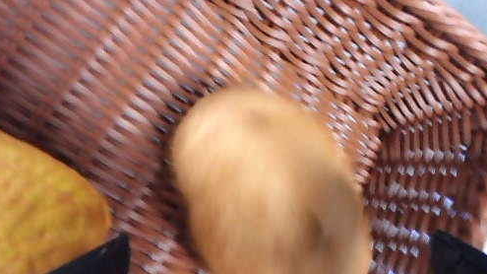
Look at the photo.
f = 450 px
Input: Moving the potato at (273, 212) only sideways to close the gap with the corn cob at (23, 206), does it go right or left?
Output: left
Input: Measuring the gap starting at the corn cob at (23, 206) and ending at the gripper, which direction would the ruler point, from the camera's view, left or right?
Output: right
